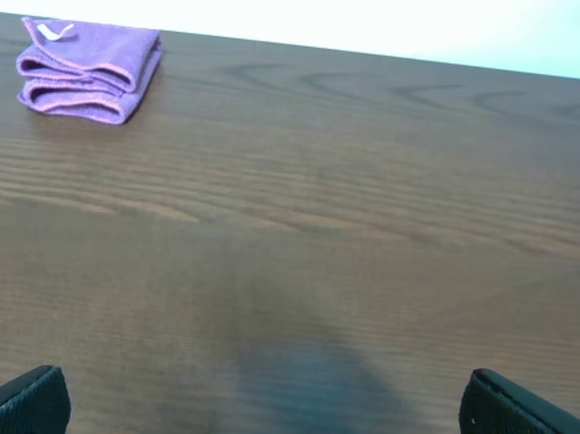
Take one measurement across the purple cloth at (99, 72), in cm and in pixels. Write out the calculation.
Real size ≈ 11.8 cm
Edge pixels: (16, 63), (150, 79)
Size in pixels = sqrt((150 - 16)^2 + (79 - 63)^2) = 135 px
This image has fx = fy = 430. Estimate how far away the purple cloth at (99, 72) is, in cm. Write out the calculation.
Depth = focal length * real size / size in pixels = 430 * 11.8 / 135 = 37.6 cm
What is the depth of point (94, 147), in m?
0.369
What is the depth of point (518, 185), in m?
0.391
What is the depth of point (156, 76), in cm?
46.9
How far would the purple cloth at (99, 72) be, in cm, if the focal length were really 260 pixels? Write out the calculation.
Depth = focal length * real size / size in pixels = 260 * 11.8 / 135 = 22.7 cm
